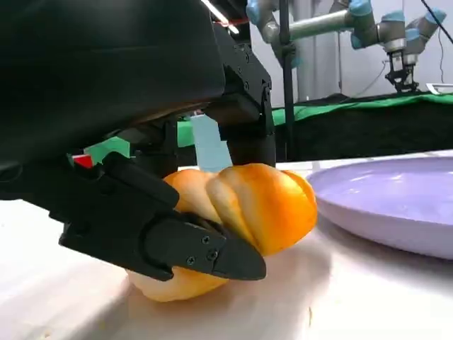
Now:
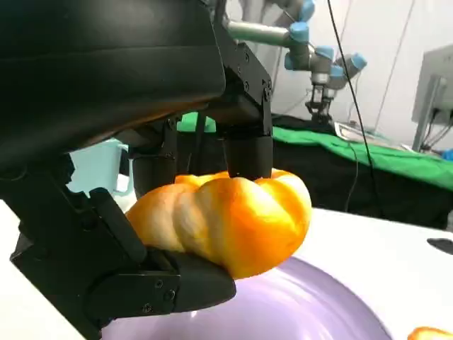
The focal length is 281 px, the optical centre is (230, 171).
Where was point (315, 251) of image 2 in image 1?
out of view
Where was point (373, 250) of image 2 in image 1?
out of view
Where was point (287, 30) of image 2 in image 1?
[346, 10]
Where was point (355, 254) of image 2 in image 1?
out of view
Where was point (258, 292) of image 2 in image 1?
[433, 191]
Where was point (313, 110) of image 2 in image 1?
[395, 80]
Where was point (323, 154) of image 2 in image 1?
[429, 108]
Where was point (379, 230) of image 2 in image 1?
out of view
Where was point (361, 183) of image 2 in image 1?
out of view
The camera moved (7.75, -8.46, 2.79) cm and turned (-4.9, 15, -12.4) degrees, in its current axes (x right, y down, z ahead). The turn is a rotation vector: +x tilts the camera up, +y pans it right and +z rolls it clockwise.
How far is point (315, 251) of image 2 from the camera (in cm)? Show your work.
In image 1: out of view, so can't triangulate
Depth ≈ 36.0 cm
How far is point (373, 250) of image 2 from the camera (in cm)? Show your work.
In image 1: out of view, so can't triangulate
Depth ≈ 38.7 cm
